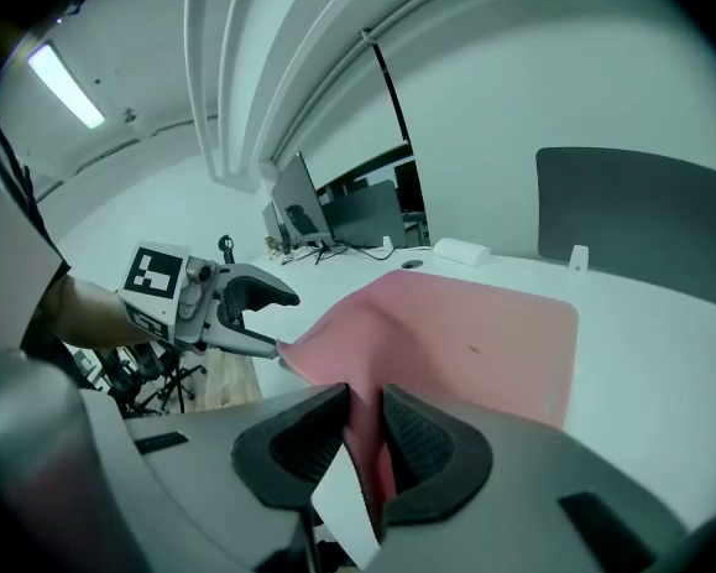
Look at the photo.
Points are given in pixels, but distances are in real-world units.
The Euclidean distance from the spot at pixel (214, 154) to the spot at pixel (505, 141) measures 3.13 m.
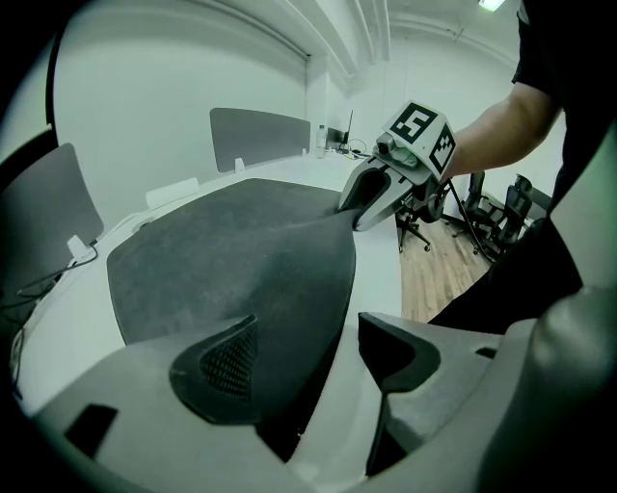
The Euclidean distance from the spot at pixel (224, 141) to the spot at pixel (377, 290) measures 0.64 m.
